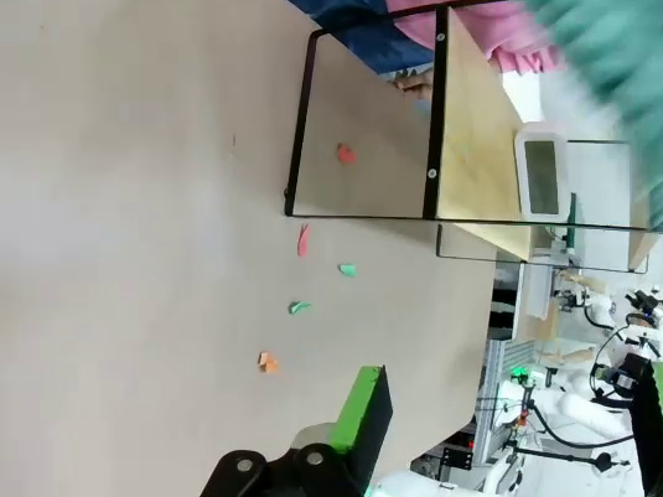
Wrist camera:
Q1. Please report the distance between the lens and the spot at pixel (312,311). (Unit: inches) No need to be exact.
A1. The depth is 24 inches.

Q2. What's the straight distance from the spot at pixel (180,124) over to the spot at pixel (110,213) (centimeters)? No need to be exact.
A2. About 11 centimeters.

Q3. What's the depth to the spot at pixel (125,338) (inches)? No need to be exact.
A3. 13 inches or so.

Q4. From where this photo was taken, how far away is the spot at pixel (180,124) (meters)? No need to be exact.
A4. I'd say 0.39 meters.

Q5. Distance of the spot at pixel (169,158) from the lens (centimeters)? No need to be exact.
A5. Maybe 38 centimeters.

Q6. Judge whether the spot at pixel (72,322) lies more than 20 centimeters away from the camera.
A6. Yes.

